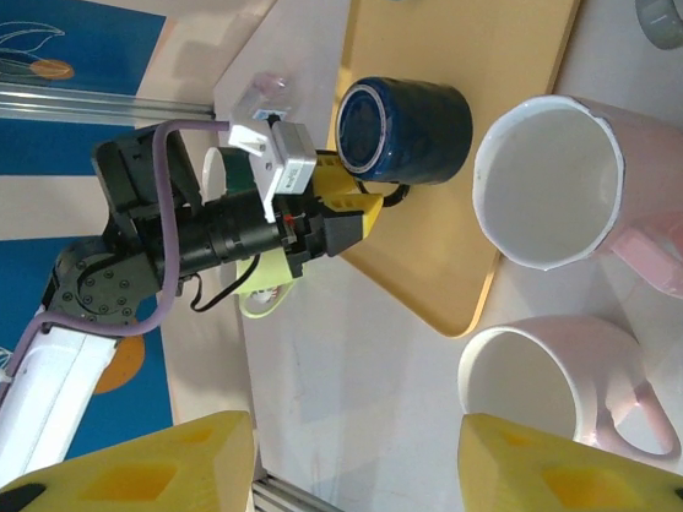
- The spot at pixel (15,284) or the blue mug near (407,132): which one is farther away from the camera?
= spot at pixel (15,284)
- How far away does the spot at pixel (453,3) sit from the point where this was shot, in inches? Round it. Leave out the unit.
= 16
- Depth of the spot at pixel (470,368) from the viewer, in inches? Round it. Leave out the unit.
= 12
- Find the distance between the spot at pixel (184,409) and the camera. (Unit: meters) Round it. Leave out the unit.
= 0.87
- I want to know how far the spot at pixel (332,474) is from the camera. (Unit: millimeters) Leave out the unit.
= 649
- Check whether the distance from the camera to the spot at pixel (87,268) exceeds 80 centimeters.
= no
